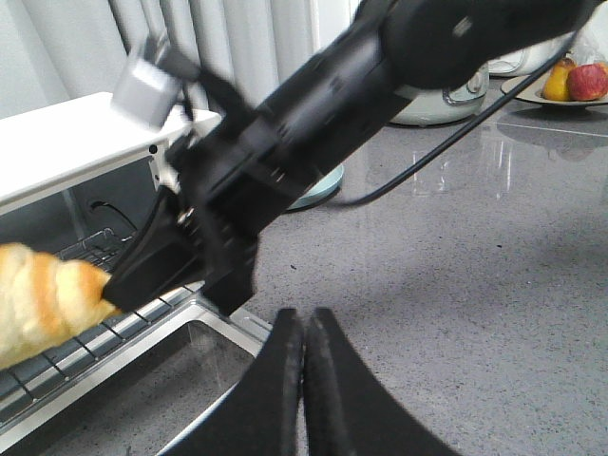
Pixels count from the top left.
I'd like the distance from the camera to the spot at pixel column 43, row 299. In millimeters, please.
=> 247 mm
So how far away from us is the fruit plate at pixel column 570, row 84 in this picture in millimeters?
=> 807 mm
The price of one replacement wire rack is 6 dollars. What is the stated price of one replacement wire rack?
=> 6 dollars
The spot at pixel column 147, row 318 closer than 180 mm to the lens? (yes/no)
=> No
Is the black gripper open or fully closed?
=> The black gripper is open.
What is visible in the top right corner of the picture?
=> It is a plate holding fruit.
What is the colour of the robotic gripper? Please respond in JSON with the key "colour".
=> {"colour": "black"}
